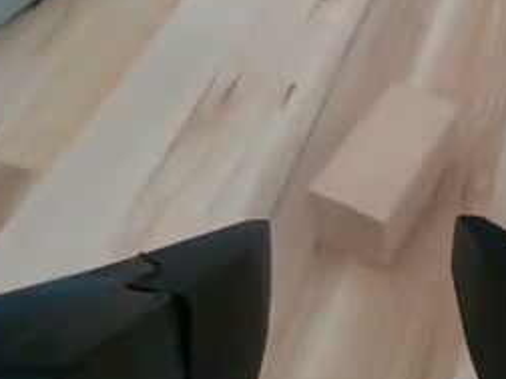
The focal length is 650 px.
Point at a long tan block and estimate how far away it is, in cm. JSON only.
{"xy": [376, 181], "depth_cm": 21.8}
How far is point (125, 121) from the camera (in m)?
0.29
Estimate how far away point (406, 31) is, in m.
0.32
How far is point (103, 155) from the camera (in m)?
0.28
